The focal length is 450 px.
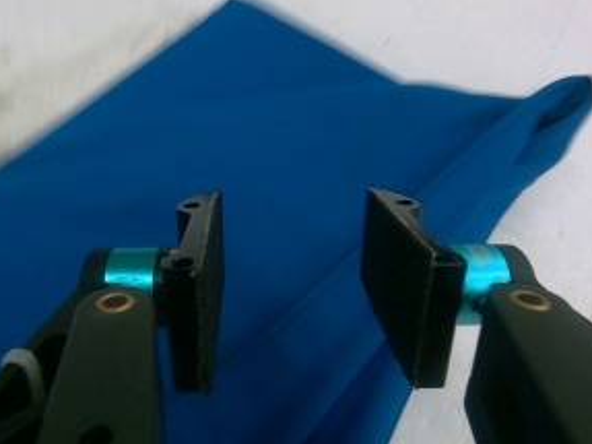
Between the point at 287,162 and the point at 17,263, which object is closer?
the point at 17,263

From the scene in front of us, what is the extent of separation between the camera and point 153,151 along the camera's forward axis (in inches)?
6.63

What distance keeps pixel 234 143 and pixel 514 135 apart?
0.357 feet

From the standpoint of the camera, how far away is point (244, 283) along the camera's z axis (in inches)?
5.72

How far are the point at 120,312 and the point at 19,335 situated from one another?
6.7 centimetres

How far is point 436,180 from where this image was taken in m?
0.169

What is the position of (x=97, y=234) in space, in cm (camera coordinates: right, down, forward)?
(-6.5, 0.4, 14.1)

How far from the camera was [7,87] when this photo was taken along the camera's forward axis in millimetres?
180

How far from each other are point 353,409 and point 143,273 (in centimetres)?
8.3

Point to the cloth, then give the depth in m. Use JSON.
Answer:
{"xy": [267, 139], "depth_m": 0.179}

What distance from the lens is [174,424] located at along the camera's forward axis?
0.369 feet

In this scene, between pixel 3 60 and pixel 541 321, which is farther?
pixel 3 60

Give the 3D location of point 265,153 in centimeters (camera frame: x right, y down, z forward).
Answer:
(-1.2, -2.6, 17.5)

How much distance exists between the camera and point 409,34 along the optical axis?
0.805 feet

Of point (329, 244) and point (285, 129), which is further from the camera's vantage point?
point (285, 129)

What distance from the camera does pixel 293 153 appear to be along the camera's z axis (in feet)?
0.574

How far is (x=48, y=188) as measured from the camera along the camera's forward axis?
14.9cm

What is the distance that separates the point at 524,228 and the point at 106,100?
17.8cm
